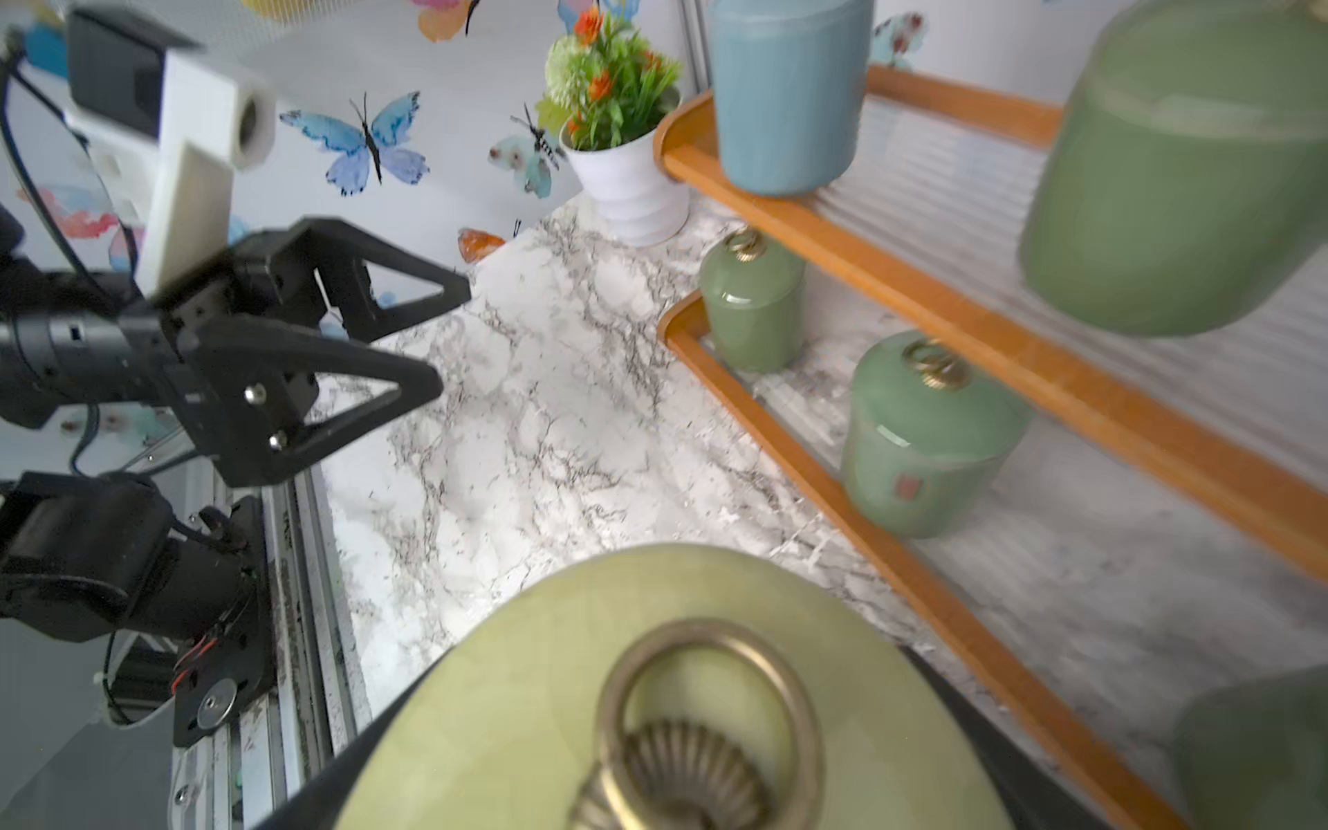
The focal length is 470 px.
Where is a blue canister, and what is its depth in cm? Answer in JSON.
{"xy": [790, 50], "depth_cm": 19.1}
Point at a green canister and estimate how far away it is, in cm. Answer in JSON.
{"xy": [938, 422], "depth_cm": 21.4}
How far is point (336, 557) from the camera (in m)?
0.42
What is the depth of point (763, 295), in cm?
30.2
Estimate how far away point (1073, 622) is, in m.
0.25
